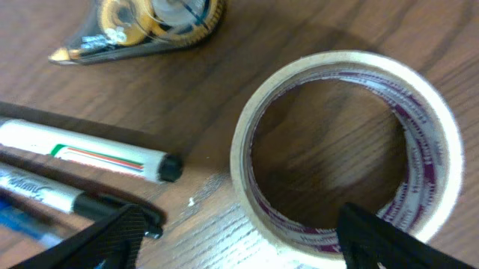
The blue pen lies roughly 14 cm from the fingertips.
